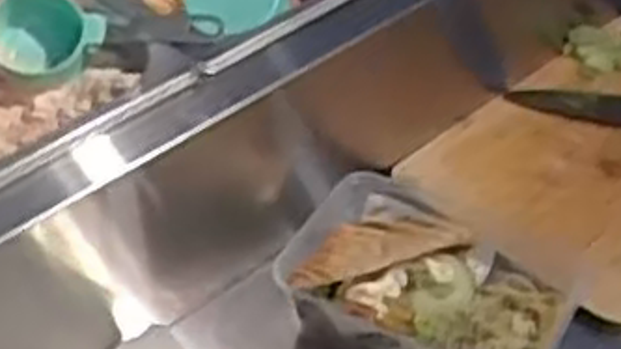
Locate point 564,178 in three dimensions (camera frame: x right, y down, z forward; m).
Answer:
(0.178, 0.003, 0.890)

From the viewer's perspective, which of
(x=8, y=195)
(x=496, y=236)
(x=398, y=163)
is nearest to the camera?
(x=8, y=195)

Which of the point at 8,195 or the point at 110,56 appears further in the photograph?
the point at 110,56

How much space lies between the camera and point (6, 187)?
661mm

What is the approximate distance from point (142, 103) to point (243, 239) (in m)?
0.174

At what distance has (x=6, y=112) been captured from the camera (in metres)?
0.735

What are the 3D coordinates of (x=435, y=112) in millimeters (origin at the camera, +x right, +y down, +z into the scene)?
(91, -45, 929)

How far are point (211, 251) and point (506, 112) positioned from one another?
10.00 inches

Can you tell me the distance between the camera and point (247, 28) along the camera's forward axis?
76.5 centimetres

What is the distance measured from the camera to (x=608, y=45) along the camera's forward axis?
3.305 feet

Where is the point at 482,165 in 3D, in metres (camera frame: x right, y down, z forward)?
(0.121, -0.007, 0.895)

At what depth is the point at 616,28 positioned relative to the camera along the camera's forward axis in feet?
3.365

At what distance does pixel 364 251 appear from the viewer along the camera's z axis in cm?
78.1

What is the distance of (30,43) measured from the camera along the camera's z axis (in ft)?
2.463

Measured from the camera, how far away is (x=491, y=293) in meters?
0.798

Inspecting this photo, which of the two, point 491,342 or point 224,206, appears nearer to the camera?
point 491,342

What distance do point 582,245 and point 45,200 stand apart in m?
0.356

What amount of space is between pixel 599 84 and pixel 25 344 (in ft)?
1.564

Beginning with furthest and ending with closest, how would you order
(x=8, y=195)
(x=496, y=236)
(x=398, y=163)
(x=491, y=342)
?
(x=398, y=163) > (x=496, y=236) > (x=491, y=342) > (x=8, y=195)

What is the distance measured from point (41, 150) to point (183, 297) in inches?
6.66

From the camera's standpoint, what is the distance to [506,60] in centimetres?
96.7

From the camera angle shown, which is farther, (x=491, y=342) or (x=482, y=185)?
(x=482, y=185)
